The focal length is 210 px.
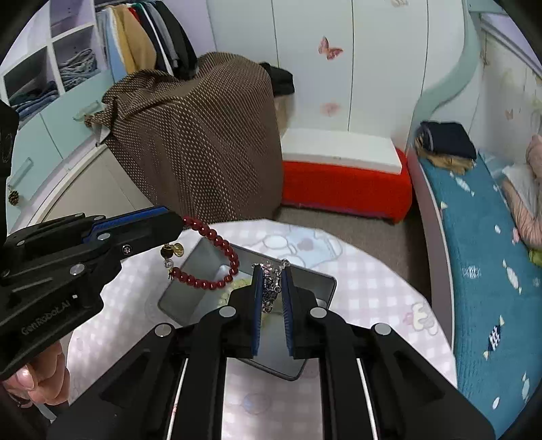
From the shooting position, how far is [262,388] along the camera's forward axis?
16.1 centimetres

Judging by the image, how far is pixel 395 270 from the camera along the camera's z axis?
90.2cm

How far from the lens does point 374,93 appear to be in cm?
85.9

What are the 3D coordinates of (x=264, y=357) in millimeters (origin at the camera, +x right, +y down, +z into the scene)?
(-7, 140, 180)

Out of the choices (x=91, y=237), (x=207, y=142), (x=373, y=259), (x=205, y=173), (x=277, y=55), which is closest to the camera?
(x=91, y=237)

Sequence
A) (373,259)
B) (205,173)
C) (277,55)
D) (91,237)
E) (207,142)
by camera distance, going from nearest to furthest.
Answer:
1. (91,237)
2. (373,259)
3. (207,142)
4. (205,173)
5. (277,55)

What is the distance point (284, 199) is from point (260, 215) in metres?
0.322

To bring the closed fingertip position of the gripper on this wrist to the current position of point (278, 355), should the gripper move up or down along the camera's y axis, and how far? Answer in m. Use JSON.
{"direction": "down", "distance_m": 0.101}

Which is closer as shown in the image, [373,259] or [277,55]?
[373,259]

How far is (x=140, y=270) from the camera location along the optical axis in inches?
10.69

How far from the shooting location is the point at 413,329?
17.2 cm

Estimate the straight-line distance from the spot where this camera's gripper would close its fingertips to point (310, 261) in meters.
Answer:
0.133

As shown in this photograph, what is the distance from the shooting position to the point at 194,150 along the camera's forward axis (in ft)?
1.678

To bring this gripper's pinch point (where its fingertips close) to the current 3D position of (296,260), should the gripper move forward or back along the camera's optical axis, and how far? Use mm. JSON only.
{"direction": "forward", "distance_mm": 127}

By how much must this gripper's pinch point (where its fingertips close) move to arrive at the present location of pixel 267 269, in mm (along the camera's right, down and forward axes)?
(-4, -5, 4)

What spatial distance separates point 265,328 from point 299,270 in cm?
8.0

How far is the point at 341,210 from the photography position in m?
1.108

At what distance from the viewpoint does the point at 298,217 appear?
3.933ft

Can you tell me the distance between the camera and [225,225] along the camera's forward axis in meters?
0.310

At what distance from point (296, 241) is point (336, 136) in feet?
3.214

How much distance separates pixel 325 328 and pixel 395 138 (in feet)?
4.205

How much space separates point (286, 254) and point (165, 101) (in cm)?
51.0

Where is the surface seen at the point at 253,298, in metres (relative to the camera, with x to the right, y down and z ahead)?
(-0.008, 0.035, 0.089)

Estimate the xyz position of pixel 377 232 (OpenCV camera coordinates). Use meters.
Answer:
(0.599, 0.067, 1.065)

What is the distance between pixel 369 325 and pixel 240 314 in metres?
0.179

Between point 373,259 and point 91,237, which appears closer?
point 91,237

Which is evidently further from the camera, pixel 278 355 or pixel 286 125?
pixel 286 125
